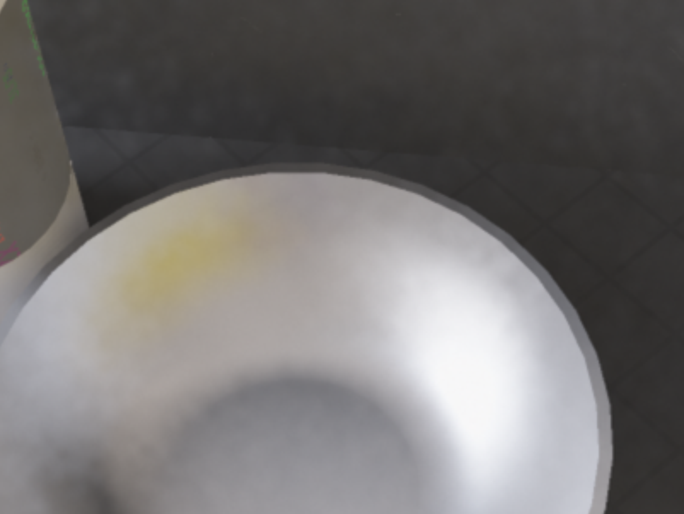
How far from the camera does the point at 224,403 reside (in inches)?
17.91

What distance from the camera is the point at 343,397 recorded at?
1.492ft

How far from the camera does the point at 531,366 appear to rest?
0.435 m

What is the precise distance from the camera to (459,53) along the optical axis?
0.462 meters

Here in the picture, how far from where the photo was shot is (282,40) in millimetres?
467

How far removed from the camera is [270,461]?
445mm

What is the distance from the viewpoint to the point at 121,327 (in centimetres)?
45.2

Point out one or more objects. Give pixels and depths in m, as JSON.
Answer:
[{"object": "bowl", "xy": [287, 424], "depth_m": 0.451}]

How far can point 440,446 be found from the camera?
446 mm
